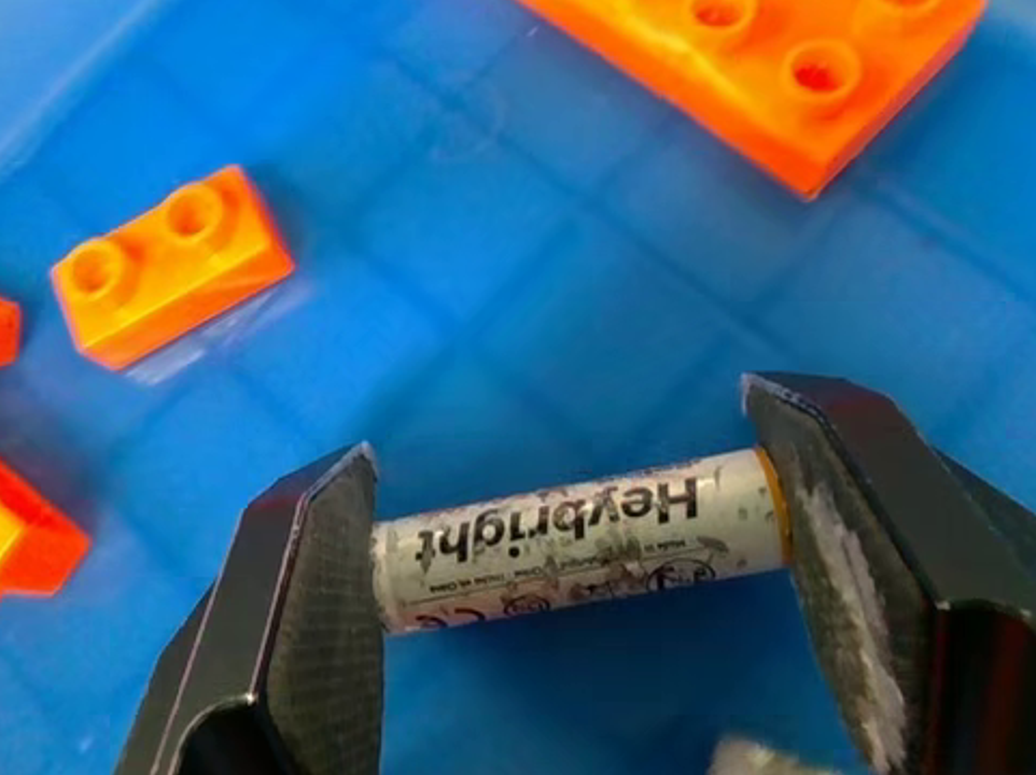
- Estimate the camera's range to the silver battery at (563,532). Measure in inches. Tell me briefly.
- The range from the camera to the silver battery at (563,532) is 3.8 inches.
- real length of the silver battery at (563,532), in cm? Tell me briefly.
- Tip to tip, the silver battery at (563,532) measures about 4.6 centimeters.
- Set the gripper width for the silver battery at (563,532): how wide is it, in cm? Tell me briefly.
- In reality, the silver battery at (563,532) is 1.3 centimeters wide.
